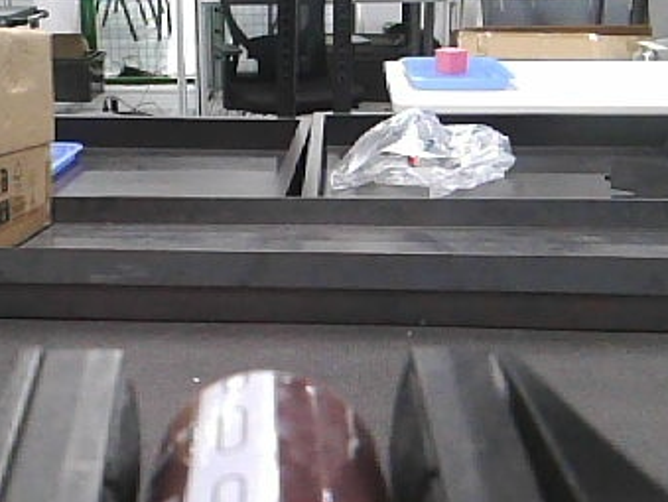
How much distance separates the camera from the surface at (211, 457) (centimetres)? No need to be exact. 10 cm
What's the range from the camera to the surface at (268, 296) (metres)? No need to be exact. 0.94 m
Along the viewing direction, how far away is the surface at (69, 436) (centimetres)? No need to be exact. 9 cm
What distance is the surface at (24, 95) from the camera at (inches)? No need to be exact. 41 in
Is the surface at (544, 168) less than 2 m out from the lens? yes
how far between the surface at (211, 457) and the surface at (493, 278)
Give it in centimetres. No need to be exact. 85 cm
